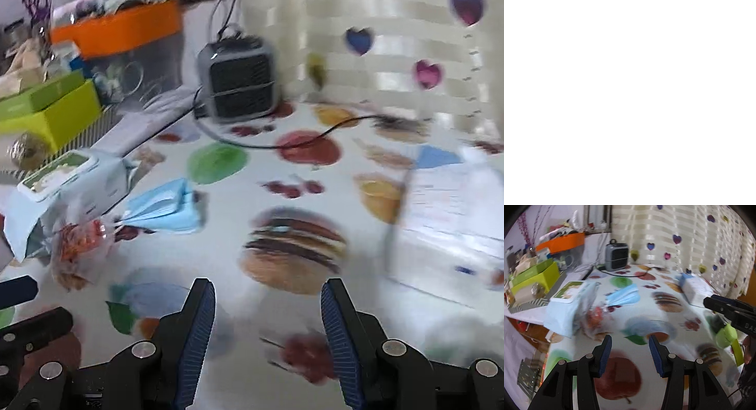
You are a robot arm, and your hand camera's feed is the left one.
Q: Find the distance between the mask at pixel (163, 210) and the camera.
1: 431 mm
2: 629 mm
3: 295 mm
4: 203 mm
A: 3
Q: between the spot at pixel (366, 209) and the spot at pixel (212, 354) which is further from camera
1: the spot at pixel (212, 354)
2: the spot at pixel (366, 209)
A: 2
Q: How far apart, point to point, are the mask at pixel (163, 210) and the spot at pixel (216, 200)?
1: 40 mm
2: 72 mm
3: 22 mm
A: 2
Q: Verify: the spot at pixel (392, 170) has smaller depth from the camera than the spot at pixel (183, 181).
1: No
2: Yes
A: 1
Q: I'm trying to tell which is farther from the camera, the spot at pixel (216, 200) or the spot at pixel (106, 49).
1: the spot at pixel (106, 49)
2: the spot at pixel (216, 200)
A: 1
